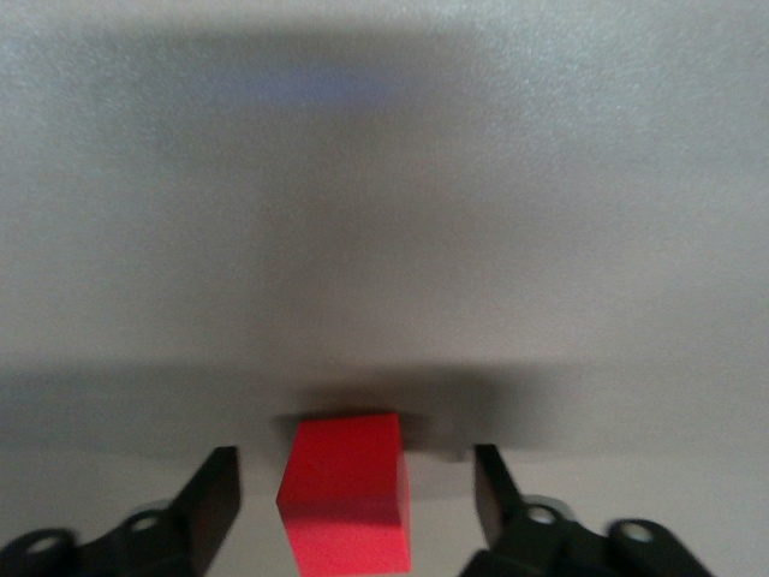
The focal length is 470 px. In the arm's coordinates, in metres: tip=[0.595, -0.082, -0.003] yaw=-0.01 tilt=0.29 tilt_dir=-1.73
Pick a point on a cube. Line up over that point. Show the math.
Cube: pixel (346, 491)
Spot straight below the gripper: (356, 459)
Gap right in the picture ≈ 0.001 m
Gap up in the picture ≈ 0.018 m (measured in the arm's xy plane; from this camera angle, the point appears below the landing spot)
Picture right, in the arm's axes = (cos(yaw), sin(yaw)) = (cos(-0.01), sin(-0.01)) = (1.000, -0.010)
Picture up, in the arm's axes = (-sin(yaw), cos(yaw)) = (0.010, 1.000)
Move = gap right × picture right + gap up × picture up = 0.001 × (1.000, -0.010) + 0.018 × (0.010, 1.000) = (0.001, 0.018) m
New position = tip + move = (0.595, -0.082) + (0.001, 0.018) = (0.596, -0.064) m
Distance to move = √(0.001² + 0.018²) = 0.018 m
Lined up before moving (within 0.02 m)? 0.018 < 0.02, so yes
